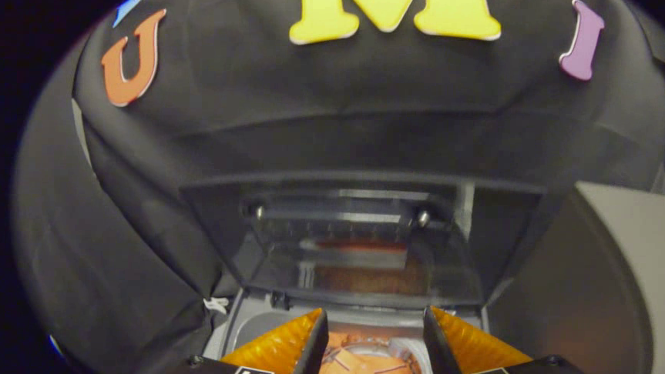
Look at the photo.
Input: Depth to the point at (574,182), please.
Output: The depth is 42.4cm.
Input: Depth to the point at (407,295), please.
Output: The depth is 27.1cm.
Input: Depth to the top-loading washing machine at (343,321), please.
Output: The depth is 28.5cm.
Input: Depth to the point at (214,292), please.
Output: The depth is 99.8cm.
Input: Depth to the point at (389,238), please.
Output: The depth is 21.3cm.
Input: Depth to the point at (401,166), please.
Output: The depth is 51.8cm.
